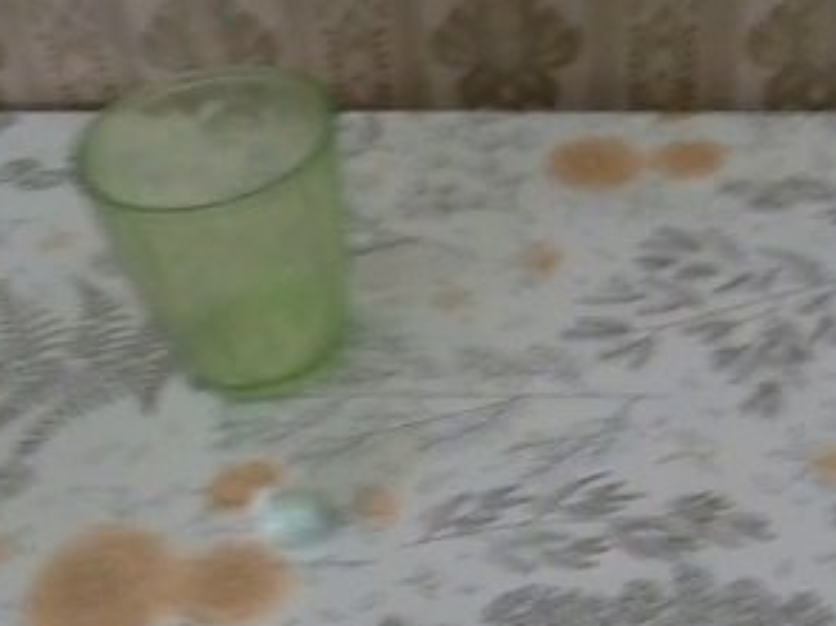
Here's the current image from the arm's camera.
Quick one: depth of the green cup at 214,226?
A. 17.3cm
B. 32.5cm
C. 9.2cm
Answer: B
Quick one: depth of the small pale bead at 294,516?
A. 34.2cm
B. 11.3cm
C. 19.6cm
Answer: A
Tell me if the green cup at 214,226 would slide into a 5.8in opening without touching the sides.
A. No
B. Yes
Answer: B
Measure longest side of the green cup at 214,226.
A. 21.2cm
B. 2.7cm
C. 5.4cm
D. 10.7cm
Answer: D
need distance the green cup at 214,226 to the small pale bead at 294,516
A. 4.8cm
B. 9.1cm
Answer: B
